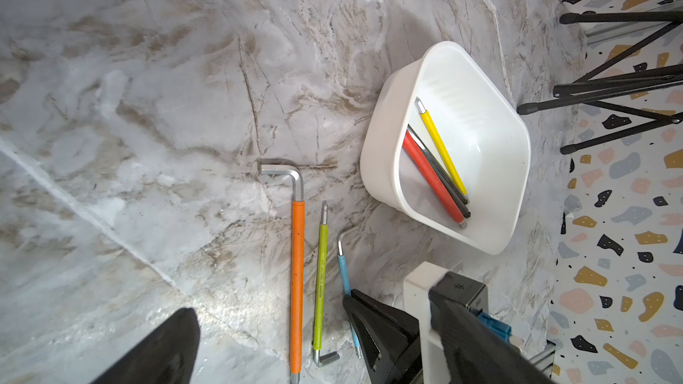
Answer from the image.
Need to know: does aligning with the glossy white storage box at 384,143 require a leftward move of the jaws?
no
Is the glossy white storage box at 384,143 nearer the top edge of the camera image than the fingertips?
yes
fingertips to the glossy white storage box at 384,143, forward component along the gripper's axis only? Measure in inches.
about 6.0 in
